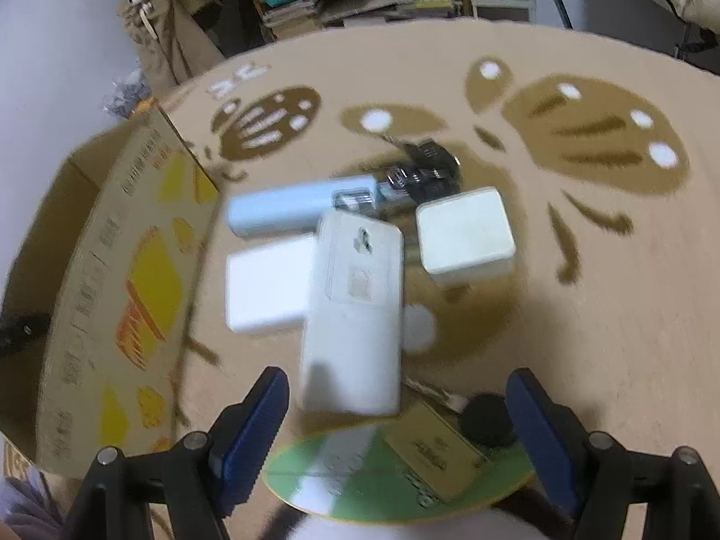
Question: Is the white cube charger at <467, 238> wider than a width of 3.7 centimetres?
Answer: Yes

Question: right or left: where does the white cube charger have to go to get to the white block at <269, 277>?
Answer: left

